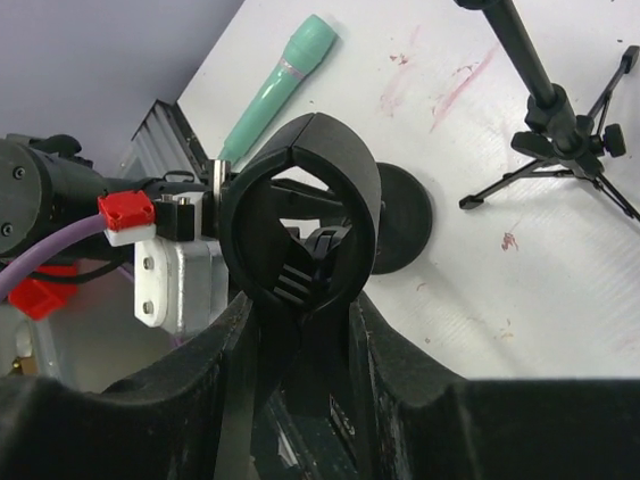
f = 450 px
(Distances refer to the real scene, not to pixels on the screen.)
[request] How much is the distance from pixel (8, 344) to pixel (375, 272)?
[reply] about 94.6 cm
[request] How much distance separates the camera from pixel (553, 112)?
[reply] about 22.9 cm
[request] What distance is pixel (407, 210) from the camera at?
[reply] about 43.8 cm
